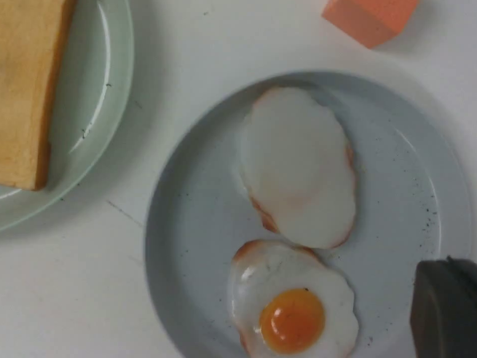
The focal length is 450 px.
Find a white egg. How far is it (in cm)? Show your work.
Position in the image: (289, 300)
Opposite edges: (227, 298), (353, 298)
Apparent span = 353 - 227 = 126 px
Physical span ≈ 7.7 cm
Depth = focal length · physical span / apparent span = 450 · 7.7 / 126 = 27.5 cm
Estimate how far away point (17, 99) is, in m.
0.210
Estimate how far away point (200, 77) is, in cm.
25.2
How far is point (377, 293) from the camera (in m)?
0.282
